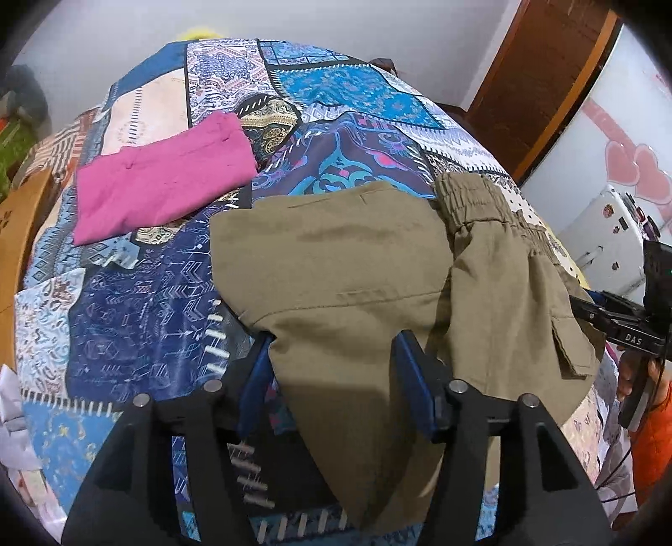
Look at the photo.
Estimate the distance that separates pixel [169, 102] and pixel [450, 383]. I need it in mm. No need to be exact.

520mm.

How far is pixel [391, 384] located from pixel [306, 444]? I need it in mm. No need to be exact.

47mm.

Can you tell how far the patterned bedspread near [138, 303] is from the camera? I need it in mm. No need to be exact.

166mm.

How far back from the lens is the folded magenta garment? I need it in mm. No need to be exact.

249mm.

